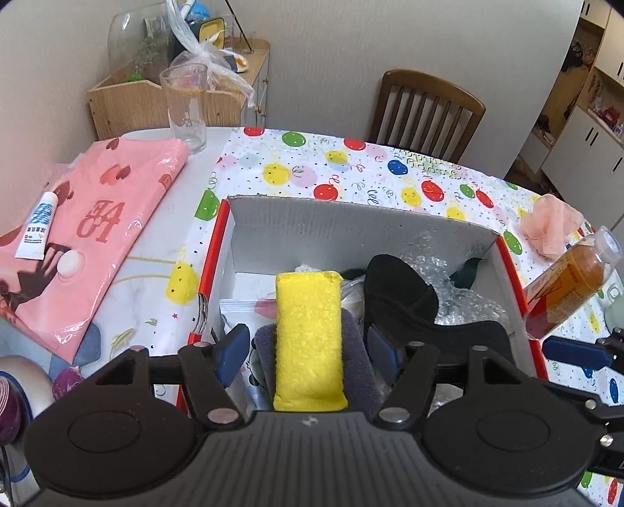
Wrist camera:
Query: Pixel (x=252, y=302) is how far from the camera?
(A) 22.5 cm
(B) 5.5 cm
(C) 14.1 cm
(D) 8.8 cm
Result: (A)
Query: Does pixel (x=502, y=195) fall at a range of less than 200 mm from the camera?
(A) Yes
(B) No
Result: (B)
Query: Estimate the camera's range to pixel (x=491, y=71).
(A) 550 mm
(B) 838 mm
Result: (B)
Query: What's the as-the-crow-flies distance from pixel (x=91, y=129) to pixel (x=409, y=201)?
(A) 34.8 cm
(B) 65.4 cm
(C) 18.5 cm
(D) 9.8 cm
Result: (B)
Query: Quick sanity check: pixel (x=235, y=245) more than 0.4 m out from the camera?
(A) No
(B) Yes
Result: (A)
